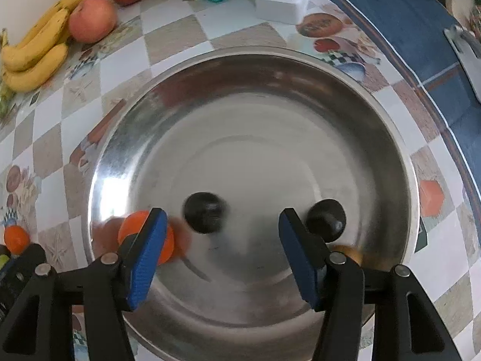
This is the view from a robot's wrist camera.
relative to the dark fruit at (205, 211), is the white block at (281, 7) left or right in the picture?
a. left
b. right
b. right
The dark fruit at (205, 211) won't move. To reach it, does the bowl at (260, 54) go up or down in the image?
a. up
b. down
b. down
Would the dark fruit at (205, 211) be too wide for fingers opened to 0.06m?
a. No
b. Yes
a. No
